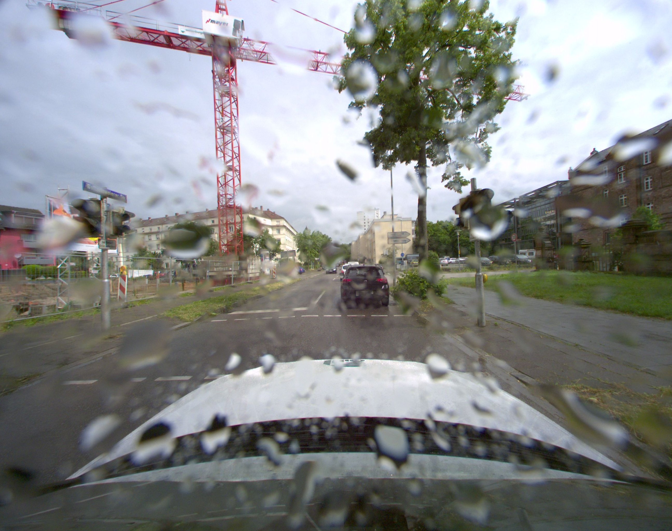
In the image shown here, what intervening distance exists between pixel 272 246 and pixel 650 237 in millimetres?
47195

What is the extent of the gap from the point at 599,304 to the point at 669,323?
1.79 meters

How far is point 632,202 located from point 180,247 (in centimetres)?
7411

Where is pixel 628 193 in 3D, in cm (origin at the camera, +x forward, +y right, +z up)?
(4011, 4585, 1116)

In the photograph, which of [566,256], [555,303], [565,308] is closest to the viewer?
[565,308]

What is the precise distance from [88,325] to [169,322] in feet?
5.99

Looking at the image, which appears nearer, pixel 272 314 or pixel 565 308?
pixel 565 308

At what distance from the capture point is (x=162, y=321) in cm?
753

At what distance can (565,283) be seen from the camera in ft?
32.9

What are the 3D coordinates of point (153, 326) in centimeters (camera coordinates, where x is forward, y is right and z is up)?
(702, -523, -171)

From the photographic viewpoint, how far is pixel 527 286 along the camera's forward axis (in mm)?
9913

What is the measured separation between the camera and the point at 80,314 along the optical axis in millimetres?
8289

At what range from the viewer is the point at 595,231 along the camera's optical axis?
46.3 meters

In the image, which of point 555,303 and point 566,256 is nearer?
point 555,303

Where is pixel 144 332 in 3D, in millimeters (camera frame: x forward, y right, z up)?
(6362, -4955, -1696)

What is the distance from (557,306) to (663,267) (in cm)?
1060

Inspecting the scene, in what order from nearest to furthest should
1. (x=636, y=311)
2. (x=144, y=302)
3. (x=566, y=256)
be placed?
(x=636, y=311), (x=144, y=302), (x=566, y=256)

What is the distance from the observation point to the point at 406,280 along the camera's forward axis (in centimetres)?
964

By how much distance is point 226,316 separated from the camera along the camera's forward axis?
826cm

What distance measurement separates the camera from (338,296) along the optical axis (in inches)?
348

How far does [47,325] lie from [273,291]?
33.7 ft

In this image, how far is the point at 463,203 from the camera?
5626 mm

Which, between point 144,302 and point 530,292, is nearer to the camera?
point 530,292
